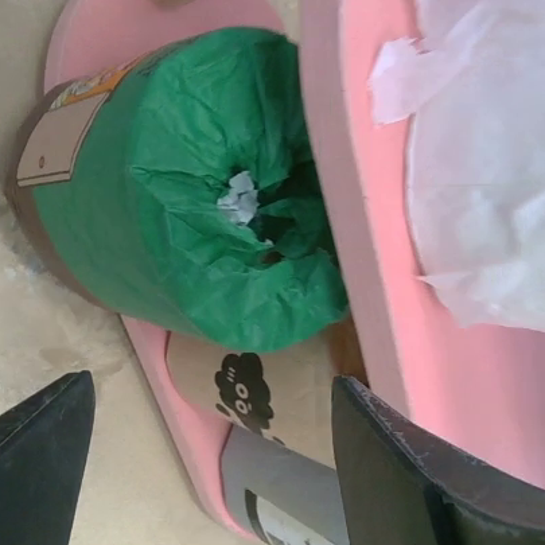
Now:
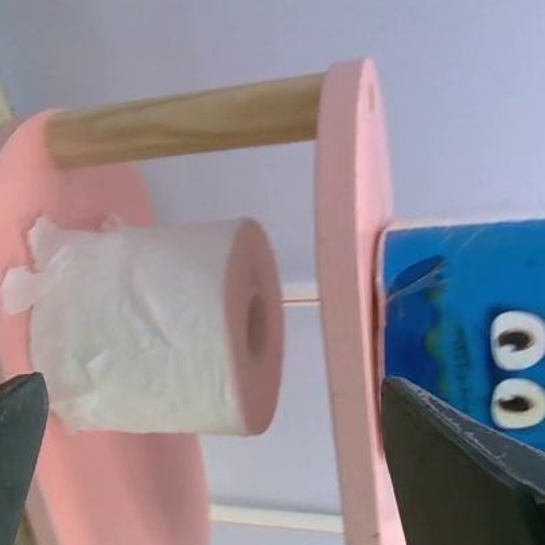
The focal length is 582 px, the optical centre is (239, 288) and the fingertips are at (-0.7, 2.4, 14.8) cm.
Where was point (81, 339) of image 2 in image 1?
[503, 168]
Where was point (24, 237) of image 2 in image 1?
out of view
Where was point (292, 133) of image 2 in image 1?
out of view
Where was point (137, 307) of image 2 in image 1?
out of view
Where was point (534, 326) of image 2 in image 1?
out of view
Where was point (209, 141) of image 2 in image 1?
out of view
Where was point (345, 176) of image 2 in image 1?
out of view
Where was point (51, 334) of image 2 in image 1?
[446, 160]
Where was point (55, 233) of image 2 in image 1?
out of view
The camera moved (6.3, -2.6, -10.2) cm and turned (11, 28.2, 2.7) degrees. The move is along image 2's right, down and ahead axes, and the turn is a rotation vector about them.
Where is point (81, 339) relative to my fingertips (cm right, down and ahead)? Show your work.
Same point in image 1: (503, 168)
Lens distortion: small
Without the rotation = (503, 168) rotated by (-11, -28.2, -2.7) degrees = (195, 284)
Disparity in x = 195 - 81 = 114 px
Pixels from centre = 195 - 239 = -44 px
Depth = (focal length × move right - pixels from centre × move ahead) / disparity = (582 × 6.3 - (-44) × (-10.2)) / 114 = (3666.6 - 448.8) / 114 = 3217.8 / 114 = 28.2 cm
Right of the camera = (x - centre x) × depth / focal length = (81 - 239) × 28.2 / 582 = -7.7 cm
Down from the camera = (y - centre y) × depth / focal length = (339 - 288) × 28.2 / 582 = 2.5 cm
From the fingertips = (right, down, depth) - fingertips = (-7.7, 2.5, 28.2) - (-0.7, 2.4, 14.8) = (-7.0, 0.1, 13.4) cm
Is that point where the fingertips would close? no
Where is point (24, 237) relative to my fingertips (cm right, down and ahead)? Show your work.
Same point in image 1: out of view, so can't triangulate
Depth ≈ 28.4 cm
Right of the camera = (x - centre x) × depth / focal length = (24 - 239) × 28.4 / 582 = -10.5 cm
Down from the camera = (y - centre y) × depth / focal length = (237 - 288) × 28.4 / 582 = -2.5 cm
From the fingertips = (right, down, depth) - fingertips = (-10.5, -2.5, 28.4) - (-0.7, 2.4, 14.8) = (-9.8, -4.9, 13.6) cm
Is that point where the fingertips would close? no
